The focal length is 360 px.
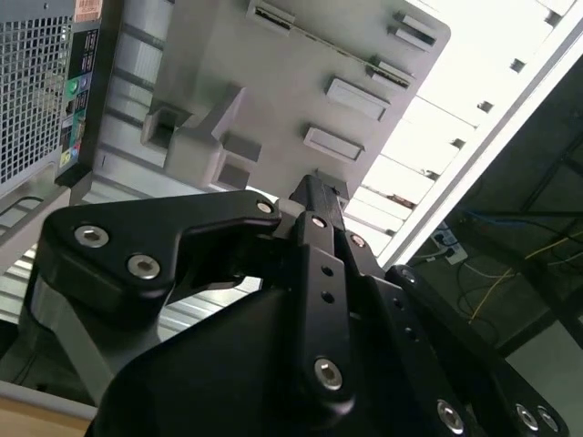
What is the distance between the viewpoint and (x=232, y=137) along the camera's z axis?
339mm

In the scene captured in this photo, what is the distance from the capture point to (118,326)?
0.072 meters

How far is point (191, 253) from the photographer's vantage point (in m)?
0.097

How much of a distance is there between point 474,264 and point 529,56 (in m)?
1.262

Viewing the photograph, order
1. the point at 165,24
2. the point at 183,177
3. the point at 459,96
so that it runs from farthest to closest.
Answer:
the point at 459,96, the point at 165,24, the point at 183,177

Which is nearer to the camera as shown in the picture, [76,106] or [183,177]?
[183,177]

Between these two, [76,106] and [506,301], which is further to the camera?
[506,301]

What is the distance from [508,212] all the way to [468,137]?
3.579 feet

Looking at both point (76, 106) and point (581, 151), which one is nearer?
point (76, 106)

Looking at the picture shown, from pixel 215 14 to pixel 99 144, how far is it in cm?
17.5

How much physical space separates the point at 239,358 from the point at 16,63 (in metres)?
0.243

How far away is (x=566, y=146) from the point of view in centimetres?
114.4

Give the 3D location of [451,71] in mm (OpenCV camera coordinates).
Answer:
(143, -128, 317)

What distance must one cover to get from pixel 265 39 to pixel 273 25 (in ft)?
0.088

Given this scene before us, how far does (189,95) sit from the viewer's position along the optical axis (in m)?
0.327

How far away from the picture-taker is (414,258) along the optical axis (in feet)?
4.612

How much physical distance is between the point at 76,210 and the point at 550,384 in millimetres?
1906

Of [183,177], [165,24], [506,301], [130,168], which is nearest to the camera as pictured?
[183,177]

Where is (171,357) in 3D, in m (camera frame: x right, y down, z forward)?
(-0.021, 0.025, 0.063)

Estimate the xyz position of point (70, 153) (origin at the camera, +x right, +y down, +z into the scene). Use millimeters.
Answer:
(-203, -58, 330)

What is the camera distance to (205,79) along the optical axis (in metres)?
0.320

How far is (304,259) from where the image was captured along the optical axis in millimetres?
96

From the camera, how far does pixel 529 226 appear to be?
1290mm
